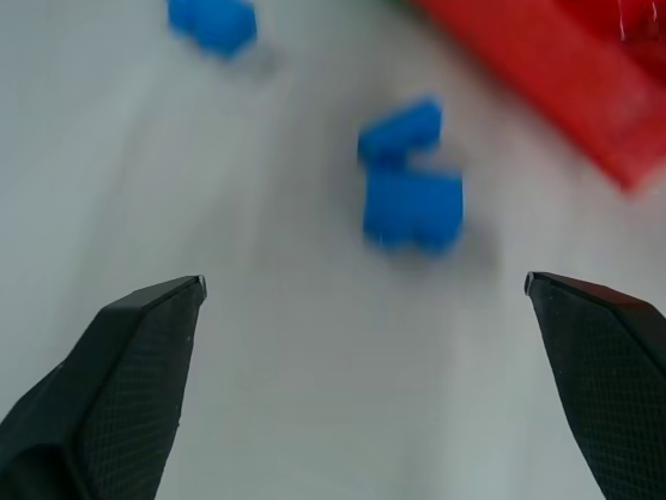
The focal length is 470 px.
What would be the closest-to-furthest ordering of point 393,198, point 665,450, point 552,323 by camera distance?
point 665,450 → point 552,323 → point 393,198

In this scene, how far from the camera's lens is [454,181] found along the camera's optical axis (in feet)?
0.531

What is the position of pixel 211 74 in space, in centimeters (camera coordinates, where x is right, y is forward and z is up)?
(-5.2, 20.4, 7.5)

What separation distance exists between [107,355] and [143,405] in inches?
0.44

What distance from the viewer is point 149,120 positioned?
0.197 meters

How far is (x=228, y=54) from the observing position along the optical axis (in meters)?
0.204

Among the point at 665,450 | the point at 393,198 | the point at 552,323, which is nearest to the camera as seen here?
the point at 665,450

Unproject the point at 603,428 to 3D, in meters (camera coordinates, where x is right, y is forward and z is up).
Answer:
(0.043, 0.073, -0.028)

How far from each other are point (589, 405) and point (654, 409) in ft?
0.050

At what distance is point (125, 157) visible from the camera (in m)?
0.190

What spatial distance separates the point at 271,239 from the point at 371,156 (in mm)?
48

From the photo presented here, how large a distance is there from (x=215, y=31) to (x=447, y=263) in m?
0.132

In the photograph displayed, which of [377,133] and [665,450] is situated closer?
[665,450]

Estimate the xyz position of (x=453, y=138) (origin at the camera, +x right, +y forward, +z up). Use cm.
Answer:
(4.7, 18.2, 4.3)

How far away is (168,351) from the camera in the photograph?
0.083 meters

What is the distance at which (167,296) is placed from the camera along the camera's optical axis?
0.086 m

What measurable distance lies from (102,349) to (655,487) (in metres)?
0.078

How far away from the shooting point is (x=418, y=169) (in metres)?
0.178

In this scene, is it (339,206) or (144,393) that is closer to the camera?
(144,393)

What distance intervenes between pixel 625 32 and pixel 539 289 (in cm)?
11.2

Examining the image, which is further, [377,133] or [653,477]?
[377,133]

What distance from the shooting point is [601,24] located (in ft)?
0.506

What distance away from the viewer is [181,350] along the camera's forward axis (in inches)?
3.58
